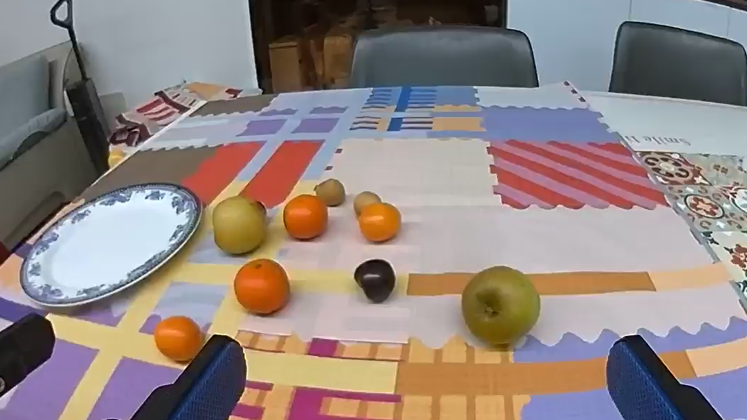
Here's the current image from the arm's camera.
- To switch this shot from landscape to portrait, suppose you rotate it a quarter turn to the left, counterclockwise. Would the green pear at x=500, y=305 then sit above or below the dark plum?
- above
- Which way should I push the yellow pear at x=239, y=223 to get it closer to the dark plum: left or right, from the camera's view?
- right
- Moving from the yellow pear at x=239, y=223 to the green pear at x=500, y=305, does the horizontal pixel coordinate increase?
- yes
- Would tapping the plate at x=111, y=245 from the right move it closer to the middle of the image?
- no
